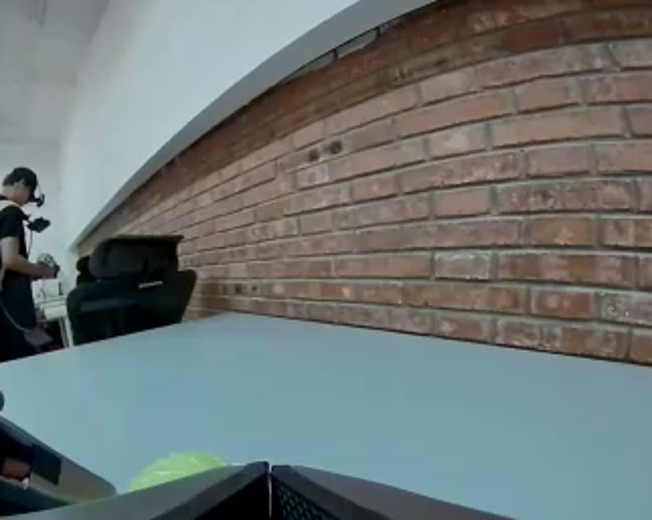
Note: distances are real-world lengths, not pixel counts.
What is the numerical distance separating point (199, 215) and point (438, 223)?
0.91 metres

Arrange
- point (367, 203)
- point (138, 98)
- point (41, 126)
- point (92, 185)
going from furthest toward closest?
point (41, 126), point (92, 185), point (138, 98), point (367, 203)

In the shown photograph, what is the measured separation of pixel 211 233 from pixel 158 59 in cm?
75.7

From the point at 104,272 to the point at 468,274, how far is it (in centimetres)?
95.0

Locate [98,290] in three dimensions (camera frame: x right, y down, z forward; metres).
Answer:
(-0.662, 0.070, 0.739)

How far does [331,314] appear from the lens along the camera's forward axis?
29.76 inches

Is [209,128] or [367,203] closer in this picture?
[367,203]

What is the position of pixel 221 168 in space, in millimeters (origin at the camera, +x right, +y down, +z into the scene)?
(-356, -329, 1029)

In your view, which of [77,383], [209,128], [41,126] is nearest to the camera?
[77,383]

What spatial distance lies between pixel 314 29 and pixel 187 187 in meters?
0.85

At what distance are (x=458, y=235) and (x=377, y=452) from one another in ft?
1.40

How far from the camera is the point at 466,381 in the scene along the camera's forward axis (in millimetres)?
389

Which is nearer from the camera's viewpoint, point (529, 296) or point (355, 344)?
point (529, 296)

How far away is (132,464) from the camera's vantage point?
21.0cm

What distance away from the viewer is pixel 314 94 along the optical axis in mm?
753

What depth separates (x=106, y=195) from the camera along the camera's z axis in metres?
1.59

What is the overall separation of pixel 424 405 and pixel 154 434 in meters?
0.32

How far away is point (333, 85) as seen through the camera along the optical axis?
28.24 inches

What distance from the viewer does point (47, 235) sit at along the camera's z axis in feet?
10.13

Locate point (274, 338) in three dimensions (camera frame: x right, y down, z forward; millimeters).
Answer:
(-112, 173, 648)

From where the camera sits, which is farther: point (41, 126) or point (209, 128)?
point (41, 126)

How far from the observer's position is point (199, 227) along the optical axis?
3.797 ft

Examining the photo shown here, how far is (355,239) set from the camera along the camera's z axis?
70.4cm
